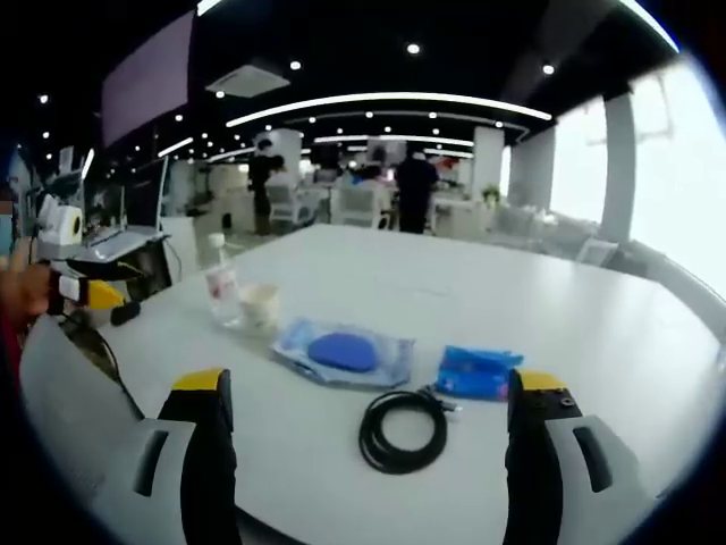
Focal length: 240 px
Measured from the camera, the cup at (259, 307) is 36cm away.
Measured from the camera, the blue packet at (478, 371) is 31cm away.
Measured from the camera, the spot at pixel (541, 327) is 43cm away.
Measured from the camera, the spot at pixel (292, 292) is 56cm away.
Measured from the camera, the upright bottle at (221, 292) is 38cm away.
